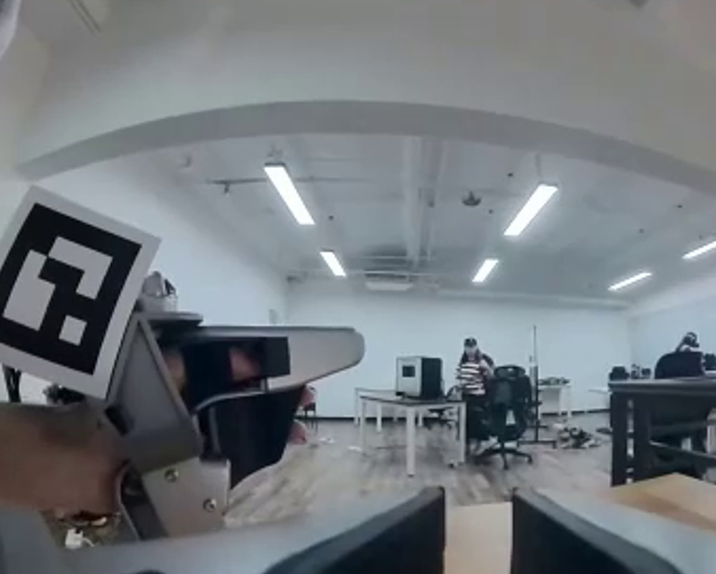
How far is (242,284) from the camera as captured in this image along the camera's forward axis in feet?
17.618

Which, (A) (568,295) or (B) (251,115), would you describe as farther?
(A) (568,295)

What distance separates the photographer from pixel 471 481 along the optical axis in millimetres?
2494

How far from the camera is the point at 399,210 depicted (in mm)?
4795

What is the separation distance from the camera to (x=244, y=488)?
2.569m

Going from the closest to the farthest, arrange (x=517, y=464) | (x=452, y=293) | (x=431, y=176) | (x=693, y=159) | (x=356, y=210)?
(x=693, y=159) < (x=517, y=464) < (x=431, y=176) < (x=356, y=210) < (x=452, y=293)

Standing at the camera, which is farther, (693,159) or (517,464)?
(517,464)

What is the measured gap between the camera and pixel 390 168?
12.948ft

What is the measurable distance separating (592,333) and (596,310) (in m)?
0.516

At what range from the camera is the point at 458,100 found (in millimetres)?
1269

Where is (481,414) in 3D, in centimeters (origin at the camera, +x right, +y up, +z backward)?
(134.6, -144.7, -321.4)

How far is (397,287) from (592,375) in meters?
4.427

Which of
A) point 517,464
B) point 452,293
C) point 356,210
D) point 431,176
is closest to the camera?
point 517,464

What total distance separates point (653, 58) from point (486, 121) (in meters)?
1.348

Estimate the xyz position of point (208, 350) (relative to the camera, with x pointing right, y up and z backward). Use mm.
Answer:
(-72, -28, -153)

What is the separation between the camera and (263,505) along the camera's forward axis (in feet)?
7.282

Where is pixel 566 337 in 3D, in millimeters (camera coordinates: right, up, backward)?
(4086, -952, -5313)

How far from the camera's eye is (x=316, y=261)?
639.4 centimetres

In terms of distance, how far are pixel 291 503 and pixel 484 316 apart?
4781mm

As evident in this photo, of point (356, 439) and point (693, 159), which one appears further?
point (356, 439)

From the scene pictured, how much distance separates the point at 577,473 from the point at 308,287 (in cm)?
561.8

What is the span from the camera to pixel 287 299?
21.813 ft

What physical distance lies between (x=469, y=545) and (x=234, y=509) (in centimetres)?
236.2
